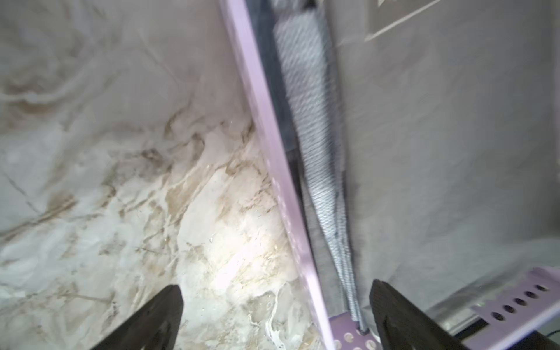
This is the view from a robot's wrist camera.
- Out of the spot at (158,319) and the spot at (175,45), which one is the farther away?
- The spot at (175,45) sits farther back.
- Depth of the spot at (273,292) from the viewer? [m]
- Somewhere near 0.201m.
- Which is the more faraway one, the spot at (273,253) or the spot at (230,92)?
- The spot at (273,253).
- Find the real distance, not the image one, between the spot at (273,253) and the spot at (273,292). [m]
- I'd say 0.042m.
